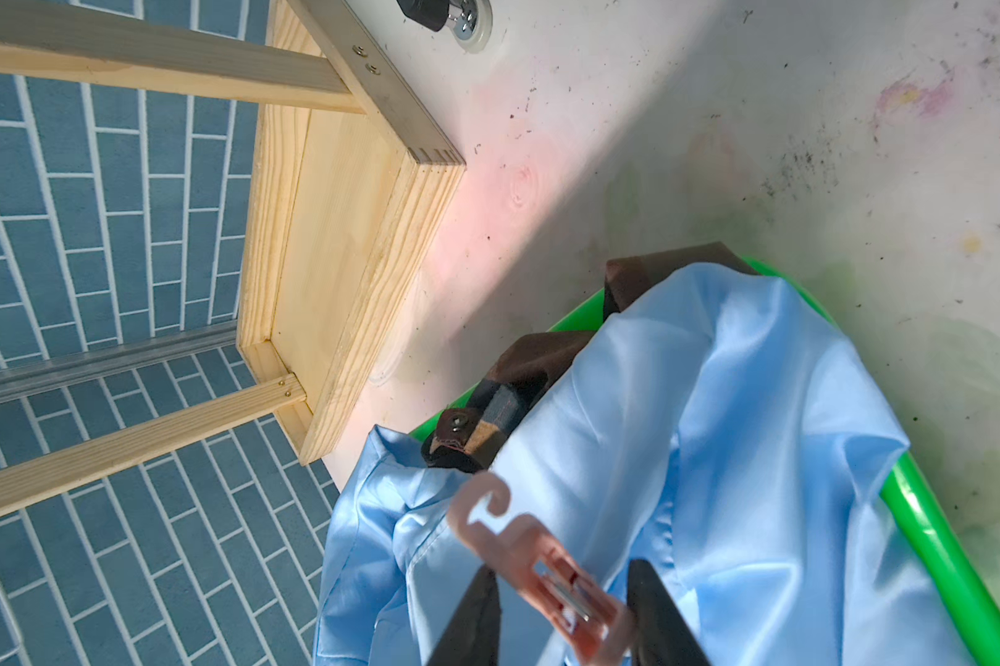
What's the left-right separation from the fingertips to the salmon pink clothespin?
Right by 0.8 cm.
